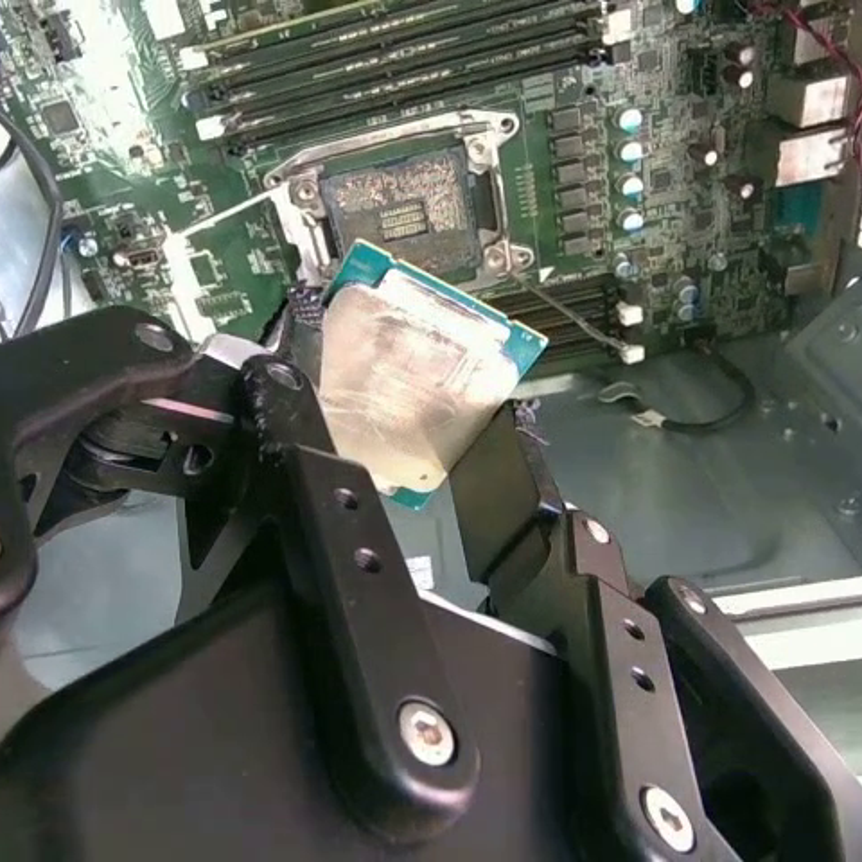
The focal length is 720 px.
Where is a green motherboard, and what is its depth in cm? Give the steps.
Pixel: (570, 148)
Edges: (61, 184), (823, 184)
Size in pixels = 823 − 61 = 762 px
Real size ≈ 30.2 cm
Distance = focal length × real size ÷ size in pixels = 720 × 30.2 ÷ 762 = 28.5 cm
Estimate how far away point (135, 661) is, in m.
0.064
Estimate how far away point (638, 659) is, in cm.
8.8
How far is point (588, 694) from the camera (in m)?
0.081
